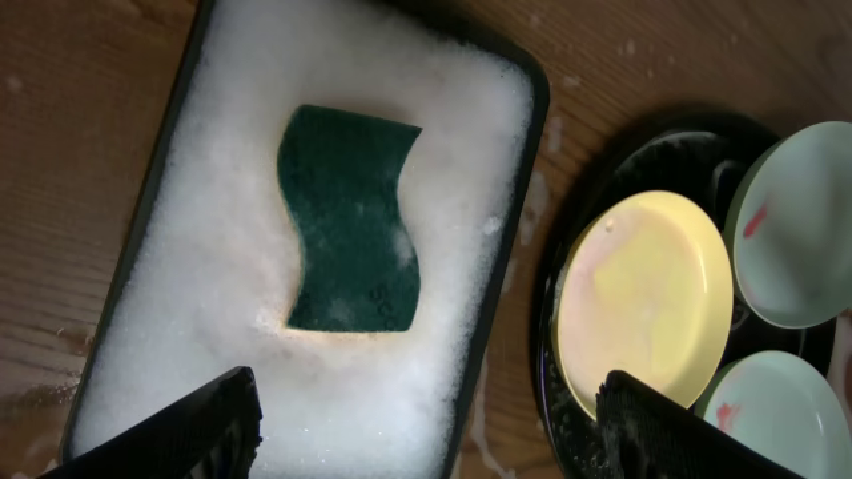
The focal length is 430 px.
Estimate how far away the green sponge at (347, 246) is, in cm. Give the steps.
True span ~ 11.2 cm
Edges: (347, 332), (349, 112)
Apparent span = sqrt((349 - 347)**2 + (332 - 112)**2) = 220 px
Depth = focal length * true span / apparent span = 430 * 11.2 / 220 = 21.9 cm
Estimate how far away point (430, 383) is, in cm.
24.7
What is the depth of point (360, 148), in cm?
22.3
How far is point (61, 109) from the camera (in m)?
0.201
